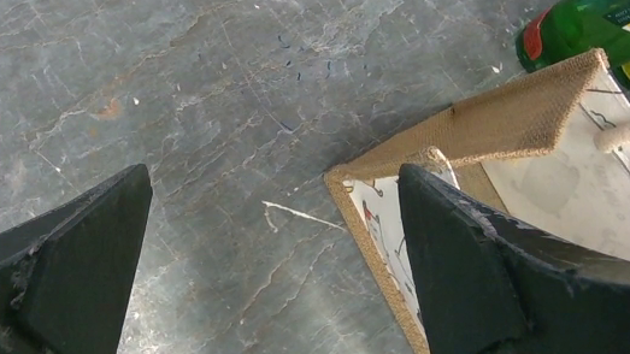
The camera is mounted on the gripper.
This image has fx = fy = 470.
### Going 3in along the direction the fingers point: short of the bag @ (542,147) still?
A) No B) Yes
A) No

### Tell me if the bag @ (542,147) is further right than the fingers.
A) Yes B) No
A) Yes

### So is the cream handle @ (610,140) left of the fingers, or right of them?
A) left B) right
B) right

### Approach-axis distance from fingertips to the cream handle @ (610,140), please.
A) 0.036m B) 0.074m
B) 0.074m

